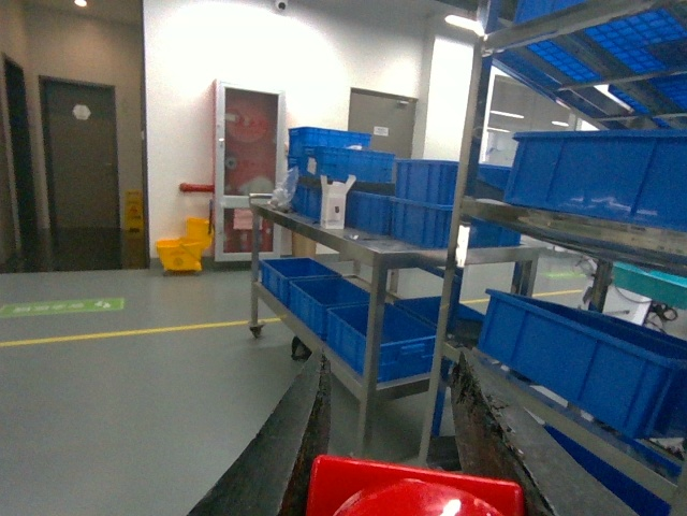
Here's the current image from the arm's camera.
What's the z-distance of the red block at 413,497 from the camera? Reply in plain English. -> Close to 0.06 m.
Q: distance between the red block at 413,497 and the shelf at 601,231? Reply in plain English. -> It's about 0.91 m.
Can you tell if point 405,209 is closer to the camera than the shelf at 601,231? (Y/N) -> N
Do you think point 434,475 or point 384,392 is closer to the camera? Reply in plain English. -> Looks like point 434,475.
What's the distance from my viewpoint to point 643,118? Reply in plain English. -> That's 1.35 m.
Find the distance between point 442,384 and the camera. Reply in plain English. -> The depth is 1.32 m.
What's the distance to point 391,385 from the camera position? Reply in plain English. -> 1.60 m, roughly.
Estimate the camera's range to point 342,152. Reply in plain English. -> Somewhere near 2.16 m.
